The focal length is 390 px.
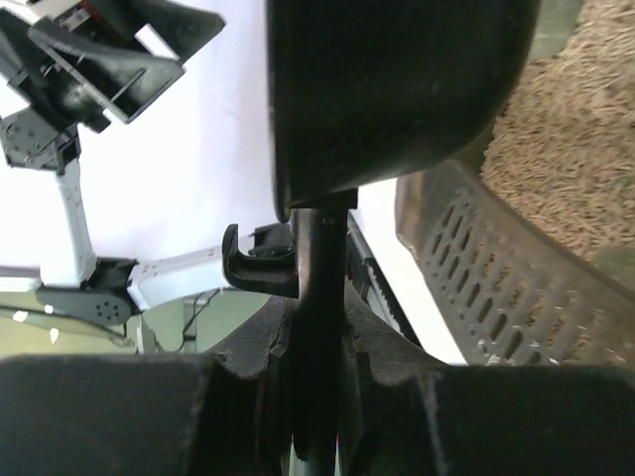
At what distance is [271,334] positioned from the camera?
0.292ft

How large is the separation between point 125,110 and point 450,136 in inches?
14.77

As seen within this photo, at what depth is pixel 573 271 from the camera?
0.118 meters

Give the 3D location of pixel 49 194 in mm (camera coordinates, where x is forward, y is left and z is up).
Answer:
(475, 336, 53)

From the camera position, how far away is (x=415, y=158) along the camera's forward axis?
0.072 meters

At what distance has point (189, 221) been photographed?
2.933 ft

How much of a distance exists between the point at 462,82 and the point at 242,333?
0.068 metres

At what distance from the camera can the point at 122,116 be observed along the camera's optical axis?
0.365 m

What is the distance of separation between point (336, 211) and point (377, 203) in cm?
43.4

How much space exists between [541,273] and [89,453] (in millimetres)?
137

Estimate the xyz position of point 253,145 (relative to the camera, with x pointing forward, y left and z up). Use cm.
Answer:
(82.8, 14.3, 19.8)

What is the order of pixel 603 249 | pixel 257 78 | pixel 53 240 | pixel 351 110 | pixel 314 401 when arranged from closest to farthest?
pixel 351 110, pixel 314 401, pixel 603 249, pixel 53 240, pixel 257 78

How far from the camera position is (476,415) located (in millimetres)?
31

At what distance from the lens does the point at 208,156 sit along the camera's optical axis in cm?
82.8

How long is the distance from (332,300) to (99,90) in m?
0.363

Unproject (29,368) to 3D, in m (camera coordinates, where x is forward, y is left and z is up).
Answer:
(0.034, 0.025, -0.011)

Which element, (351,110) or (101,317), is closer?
(351,110)

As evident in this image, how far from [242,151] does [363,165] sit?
801 mm

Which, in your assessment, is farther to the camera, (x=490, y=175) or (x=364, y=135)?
(x=490, y=175)

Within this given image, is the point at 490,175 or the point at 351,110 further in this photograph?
the point at 490,175

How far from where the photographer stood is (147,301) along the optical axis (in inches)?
23.00

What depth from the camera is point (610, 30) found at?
0.170 m

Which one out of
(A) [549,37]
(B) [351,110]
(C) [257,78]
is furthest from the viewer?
(C) [257,78]
